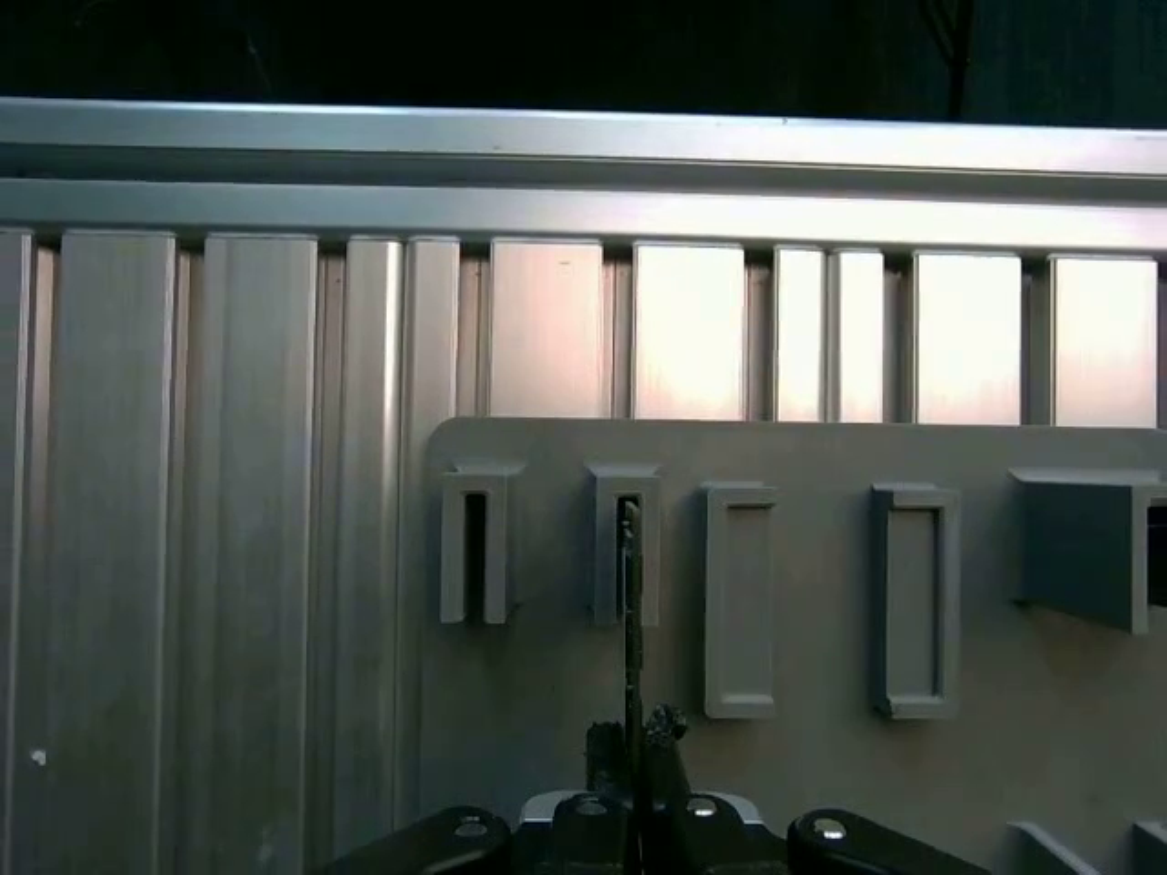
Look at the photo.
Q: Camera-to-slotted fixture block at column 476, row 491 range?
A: Roughly 173 millimeters.
